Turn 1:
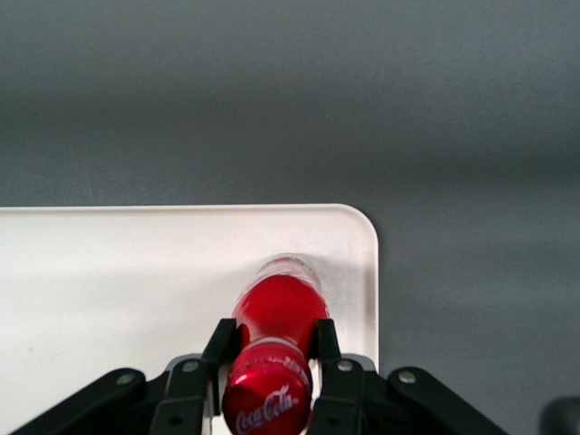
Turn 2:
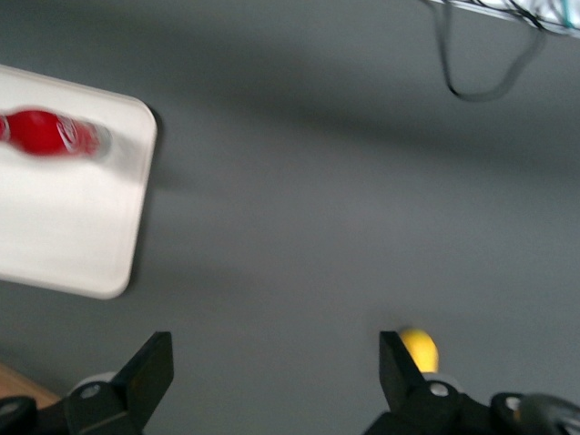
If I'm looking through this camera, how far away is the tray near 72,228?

18.6 in

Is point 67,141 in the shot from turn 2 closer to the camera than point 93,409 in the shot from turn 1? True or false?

false

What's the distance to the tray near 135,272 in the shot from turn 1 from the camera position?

12.0 in

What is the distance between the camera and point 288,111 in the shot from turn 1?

11.9 in

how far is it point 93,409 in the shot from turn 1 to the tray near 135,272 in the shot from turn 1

9.0 in

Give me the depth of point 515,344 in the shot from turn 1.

11.4 in

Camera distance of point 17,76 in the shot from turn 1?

12.3 in

